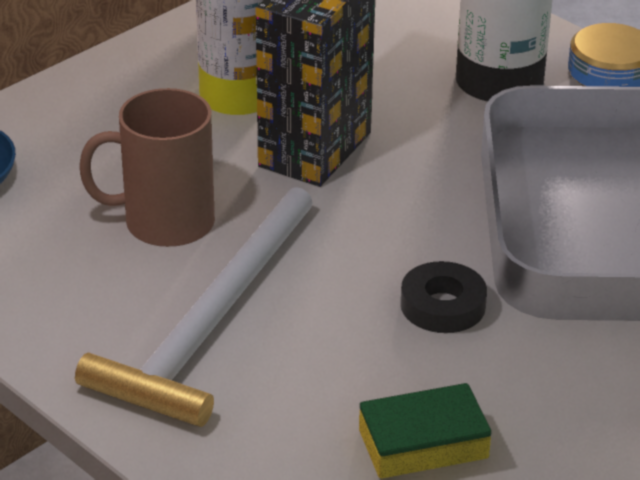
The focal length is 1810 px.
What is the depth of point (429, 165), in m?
1.684
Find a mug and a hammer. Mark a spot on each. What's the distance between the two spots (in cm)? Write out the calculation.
Mug: at (161, 166), depth ≈ 153.1 cm
Hammer: at (194, 328), depth ≈ 146.2 cm
Difference in the image plane ≈ 13.7 cm
Depth difference = 153.1 − 146.2 = 6.9 cm
Straight-line distance = √(difference in the image plane² + depth difference²) = √(13.7² + 6.9²) = 15.3 cm
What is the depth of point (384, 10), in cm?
190.5
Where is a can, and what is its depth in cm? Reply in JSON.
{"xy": [606, 56], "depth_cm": 177.2}
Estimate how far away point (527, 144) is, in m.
1.708
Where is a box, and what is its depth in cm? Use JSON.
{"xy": [313, 84], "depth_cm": 159.1}
